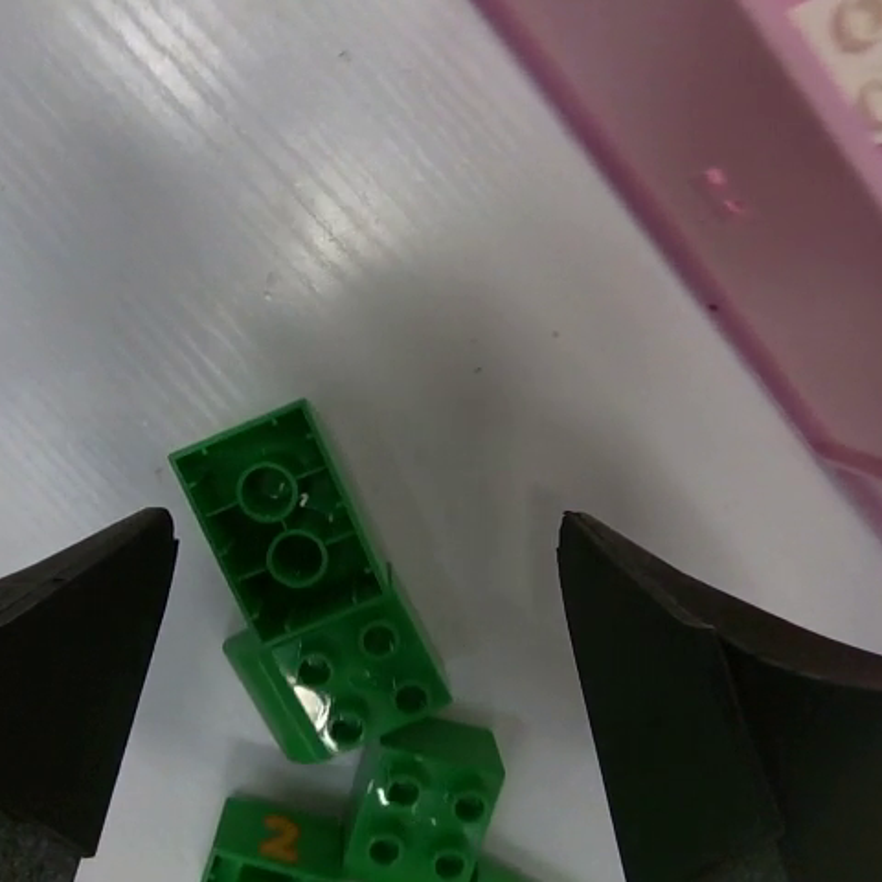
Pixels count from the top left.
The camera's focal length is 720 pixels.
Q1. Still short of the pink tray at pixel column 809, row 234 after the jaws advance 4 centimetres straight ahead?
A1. No.

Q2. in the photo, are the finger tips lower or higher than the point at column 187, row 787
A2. Higher.

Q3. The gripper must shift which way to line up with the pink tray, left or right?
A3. Right.

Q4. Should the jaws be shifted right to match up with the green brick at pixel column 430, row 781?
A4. Yes.

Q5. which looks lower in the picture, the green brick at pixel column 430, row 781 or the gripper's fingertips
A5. The green brick at pixel column 430, row 781.

